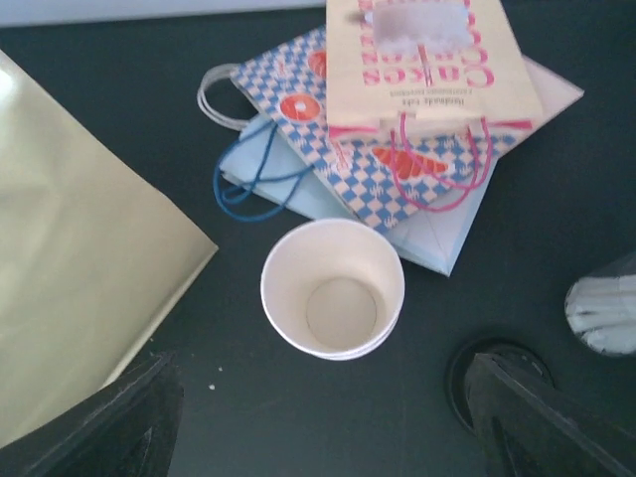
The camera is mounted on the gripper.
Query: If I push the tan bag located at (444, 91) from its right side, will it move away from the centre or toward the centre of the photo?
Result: toward the centre
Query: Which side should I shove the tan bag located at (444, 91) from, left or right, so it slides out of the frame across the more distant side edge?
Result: right
